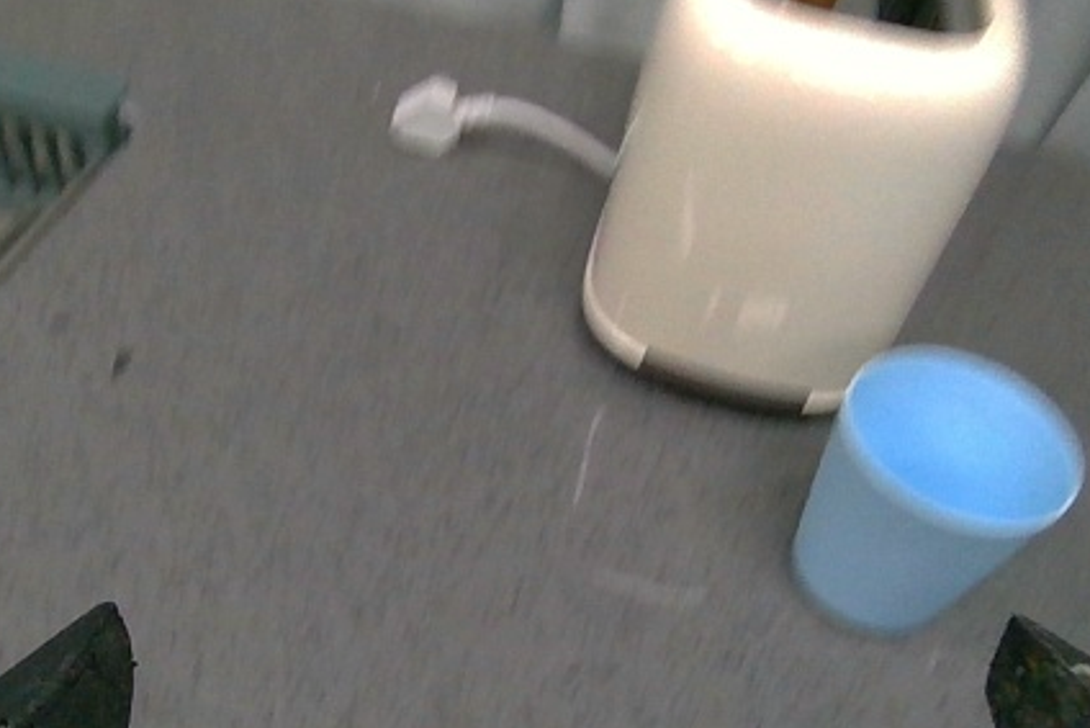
Along its longest axis, how long is the cup?
=> 10.5 cm
Checking: how far is the cup from my camera right now?
=> 38.4 cm
